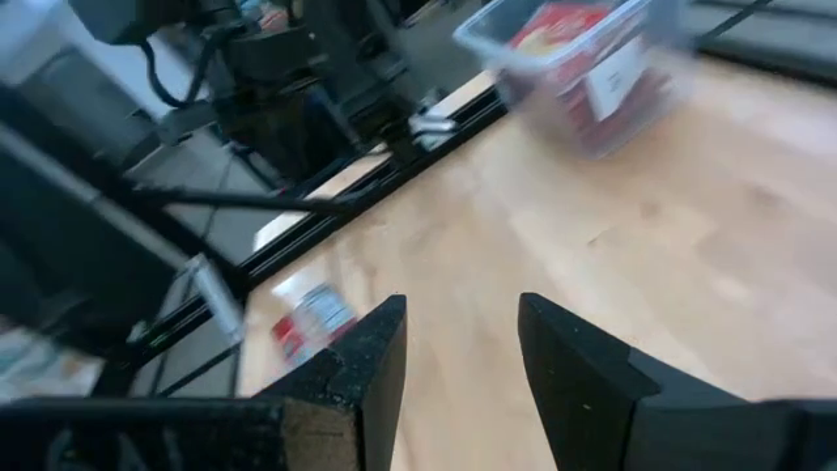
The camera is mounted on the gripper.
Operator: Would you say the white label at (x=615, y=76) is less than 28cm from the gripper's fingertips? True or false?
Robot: false
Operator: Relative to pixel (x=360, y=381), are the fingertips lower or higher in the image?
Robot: higher
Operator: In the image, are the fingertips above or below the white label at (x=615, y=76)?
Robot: below
